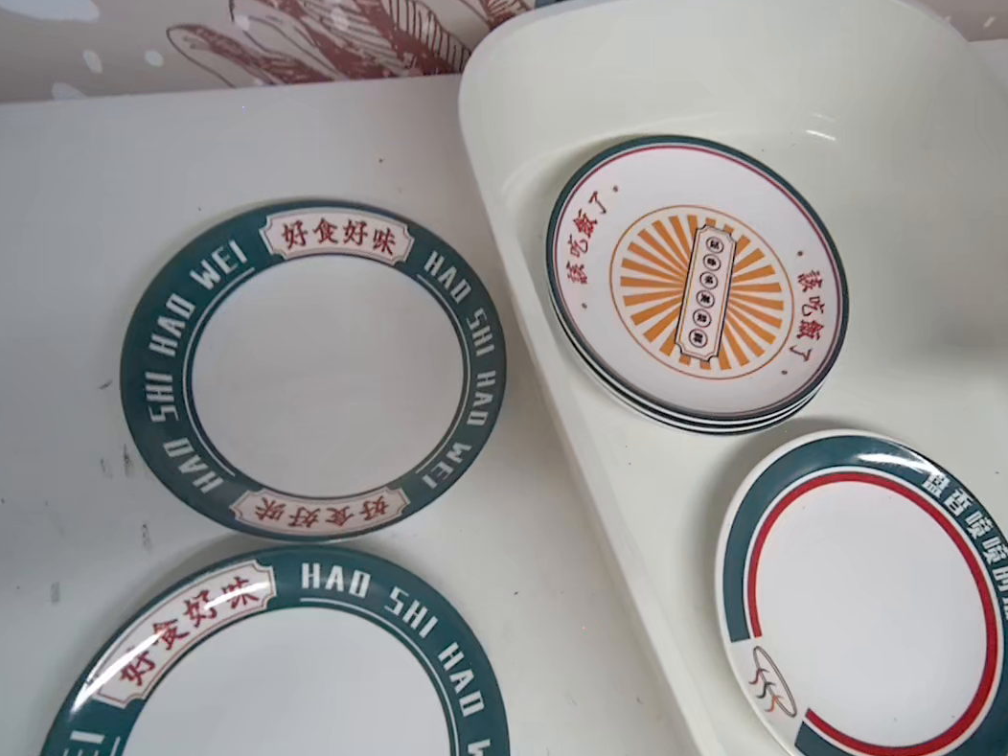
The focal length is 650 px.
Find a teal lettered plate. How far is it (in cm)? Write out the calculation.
Position in the image: (310, 343)
Edge pixels: (288, 202), (336, 538)
Size in pixels = sqrt((336 - 288)^2 + (538 - 202)^2) = 339 px
Actual size ≈ 17.8 cm
Depth = focal length * actual size / size in pixels = 650 * 17.8 / 339 = 34.1 cm
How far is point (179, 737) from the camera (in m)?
0.270
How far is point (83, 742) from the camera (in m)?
0.257
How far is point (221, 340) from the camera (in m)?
0.330
